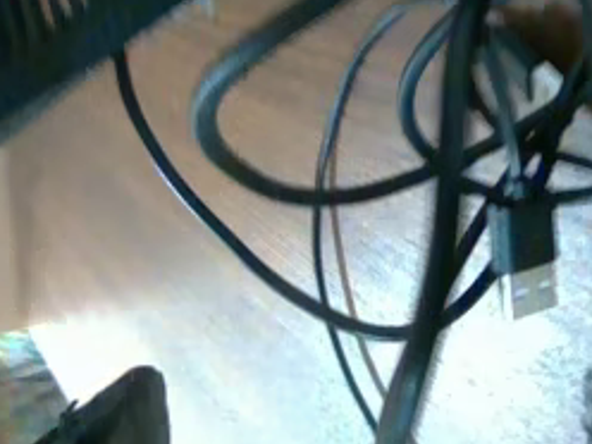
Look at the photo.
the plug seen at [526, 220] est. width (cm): 1.4
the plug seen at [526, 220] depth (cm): 17.4
